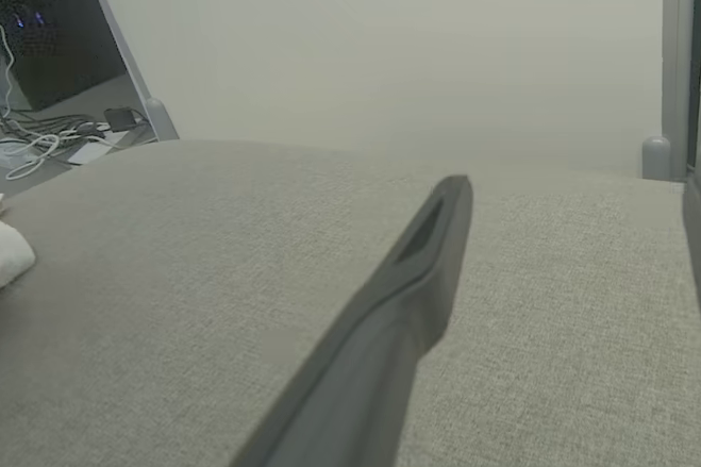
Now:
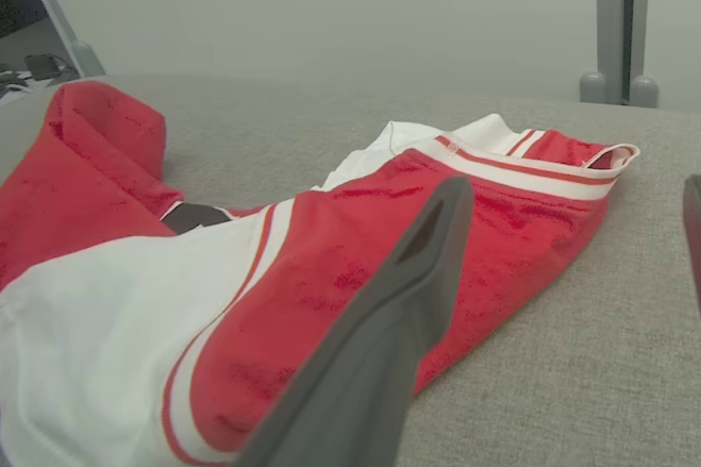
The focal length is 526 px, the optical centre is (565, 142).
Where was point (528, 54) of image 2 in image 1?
[588, 118]
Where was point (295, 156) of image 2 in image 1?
[349, 246]
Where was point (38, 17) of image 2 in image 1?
[119, 72]
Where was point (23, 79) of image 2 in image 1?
[102, 131]
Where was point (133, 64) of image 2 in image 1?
[201, 122]
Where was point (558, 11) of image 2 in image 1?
[621, 74]
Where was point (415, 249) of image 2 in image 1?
on the gripper
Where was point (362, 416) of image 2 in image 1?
on the gripper
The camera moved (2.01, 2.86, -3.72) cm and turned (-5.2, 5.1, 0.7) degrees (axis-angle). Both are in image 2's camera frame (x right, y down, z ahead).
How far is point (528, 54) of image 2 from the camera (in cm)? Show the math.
In image 1: (588, 118)
Lens distortion: small
Without the rotation = (588, 118) rotated by (5.2, -5.1, -0.7) degrees = (541, 70)
Shift in y = 70 − 54 = 16 px
Pixels from centre = 70 − 142 = -72 px
Depth = (focal length × move down − pixels from centre × move ahead) / shift = (526 × 2.86 − (-72) × (-3.72)) / 16 = (1504.36 − 267.84) / 16 = 1236.52 / 16 = 77.3 cm
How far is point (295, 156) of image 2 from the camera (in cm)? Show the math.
In image 1: (349, 246)
Lens distortion: small
Without the rotation = (349, 246) rotated by (5.2, -5.1, -0.7) degrees = (297, 203)
Shift in y = 203 − 156 = 47 px
Pixels from centre = 203 − 142 = 61 px
Depth = (focal length × move down − pixels from centre × move ahead) / shift = (526 × 2.86 − 61 × (-3.72)) / 47 = (1504.36 − (-226.92)) / 47 = 1731.28 / 47 = 36.8 cm
